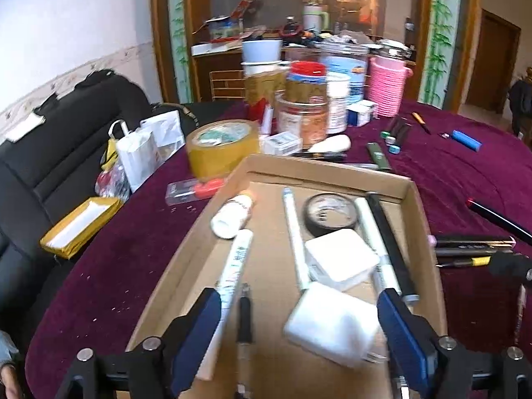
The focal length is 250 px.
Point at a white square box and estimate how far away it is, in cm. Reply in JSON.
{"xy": [342, 259], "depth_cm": 20.1}
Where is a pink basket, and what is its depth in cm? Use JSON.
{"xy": [387, 85], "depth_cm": 47.5}
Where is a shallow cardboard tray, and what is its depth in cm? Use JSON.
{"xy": [414, 209], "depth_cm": 25.2}
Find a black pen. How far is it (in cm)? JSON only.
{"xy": [243, 316], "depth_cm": 18.2}
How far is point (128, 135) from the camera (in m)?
0.729
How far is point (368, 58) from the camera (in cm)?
48.5
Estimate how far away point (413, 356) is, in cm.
7.0
